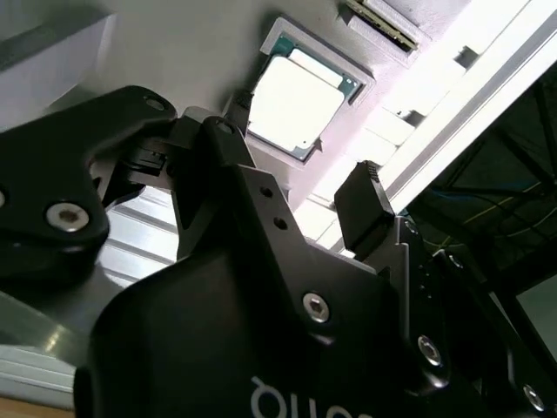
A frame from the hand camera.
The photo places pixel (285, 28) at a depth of 156 mm.
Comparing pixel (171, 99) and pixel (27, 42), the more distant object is pixel (171, 99).
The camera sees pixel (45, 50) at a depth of 122 mm.
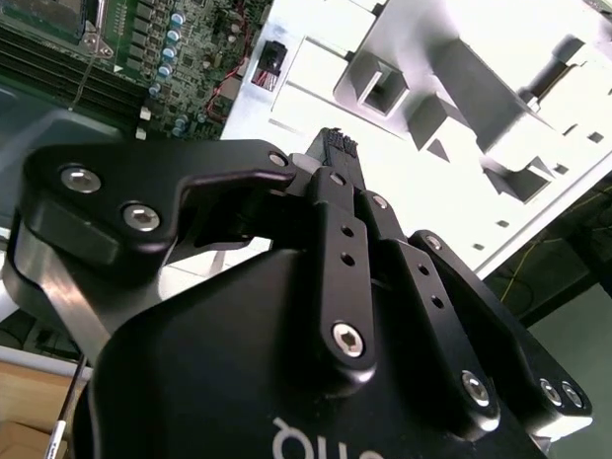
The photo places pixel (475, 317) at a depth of 111 mm.
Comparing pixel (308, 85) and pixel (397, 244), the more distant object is pixel (308, 85).
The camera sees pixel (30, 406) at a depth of 1005 mm.
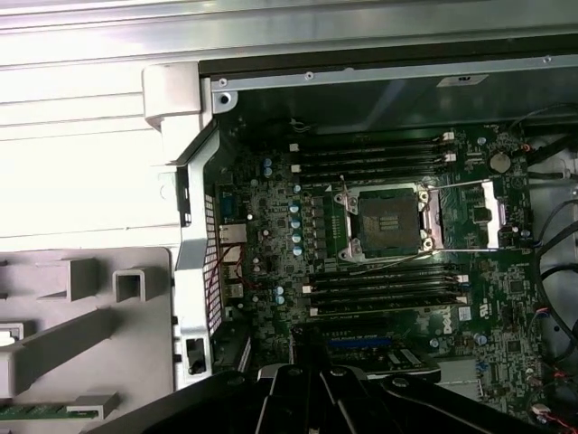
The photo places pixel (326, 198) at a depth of 352 mm.
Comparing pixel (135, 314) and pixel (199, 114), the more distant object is pixel (135, 314).
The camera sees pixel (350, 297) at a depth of 345 mm.
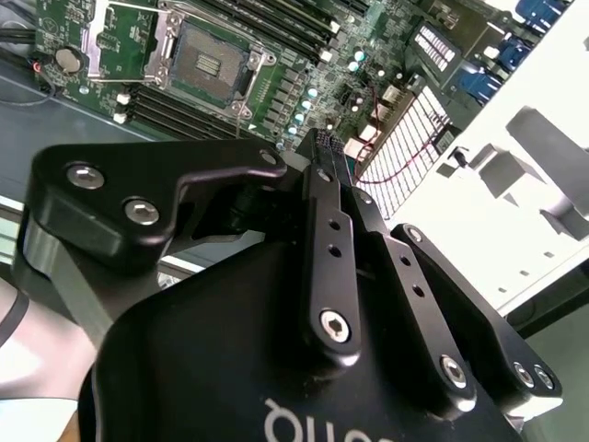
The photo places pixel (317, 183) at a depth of 119 mm.
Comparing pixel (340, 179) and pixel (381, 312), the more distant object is pixel (340, 179).
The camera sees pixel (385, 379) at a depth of 75 mm.
